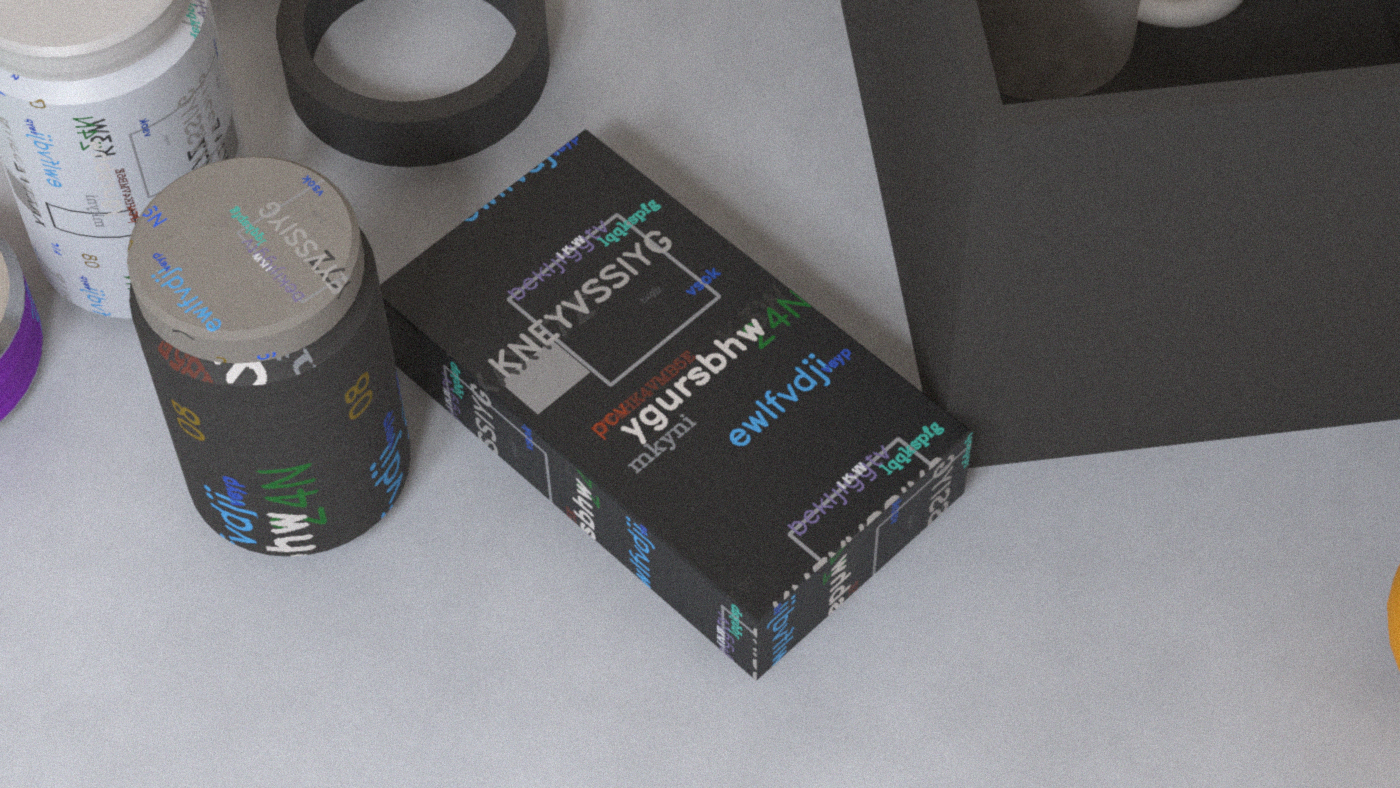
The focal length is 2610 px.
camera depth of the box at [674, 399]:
81.2 cm
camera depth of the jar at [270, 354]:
73.4 cm
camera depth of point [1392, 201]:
74.9 cm
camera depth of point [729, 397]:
81.2 cm
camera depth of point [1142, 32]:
94.0 cm
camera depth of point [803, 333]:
82.5 cm
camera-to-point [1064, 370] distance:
80.0 cm
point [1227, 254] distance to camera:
76.1 cm
